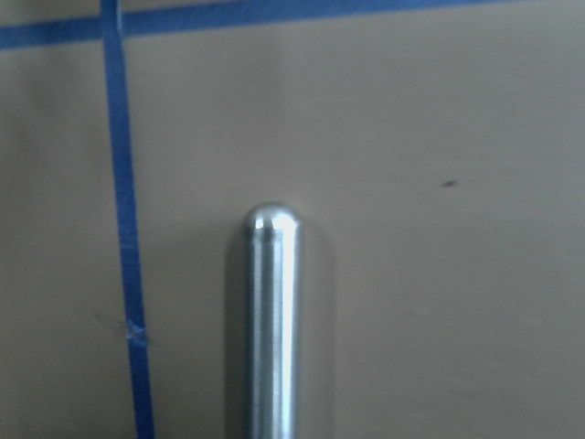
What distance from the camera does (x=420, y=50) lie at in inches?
6.09

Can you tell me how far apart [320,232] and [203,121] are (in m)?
0.066

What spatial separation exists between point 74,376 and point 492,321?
19.2 centimetres

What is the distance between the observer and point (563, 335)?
0.527 ft

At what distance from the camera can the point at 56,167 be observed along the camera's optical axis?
192 millimetres

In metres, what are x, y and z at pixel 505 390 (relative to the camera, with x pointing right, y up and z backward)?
(0.084, -0.067, -0.168)

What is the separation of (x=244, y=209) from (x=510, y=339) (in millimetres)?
117

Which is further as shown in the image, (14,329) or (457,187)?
(14,329)

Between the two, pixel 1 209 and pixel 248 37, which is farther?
pixel 1 209

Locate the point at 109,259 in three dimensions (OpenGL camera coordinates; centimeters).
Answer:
(-8.4, -1.7, -19.4)

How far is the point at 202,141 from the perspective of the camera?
17.6cm

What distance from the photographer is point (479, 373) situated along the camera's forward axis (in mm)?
169

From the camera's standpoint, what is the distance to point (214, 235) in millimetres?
182

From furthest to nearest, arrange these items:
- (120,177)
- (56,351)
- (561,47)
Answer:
(56,351) > (120,177) > (561,47)

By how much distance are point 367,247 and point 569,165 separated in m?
0.077

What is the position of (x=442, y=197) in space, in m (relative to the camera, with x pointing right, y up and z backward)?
(0.057, 0.009, -0.161)

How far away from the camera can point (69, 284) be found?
200 mm

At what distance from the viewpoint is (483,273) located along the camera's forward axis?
0.163m

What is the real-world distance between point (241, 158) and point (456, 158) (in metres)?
0.083

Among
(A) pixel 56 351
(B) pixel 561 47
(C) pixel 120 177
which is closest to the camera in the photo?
(B) pixel 561 47

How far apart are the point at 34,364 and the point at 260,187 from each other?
5.83 inches

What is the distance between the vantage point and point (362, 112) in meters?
0.162

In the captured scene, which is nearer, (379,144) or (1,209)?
(379,144)
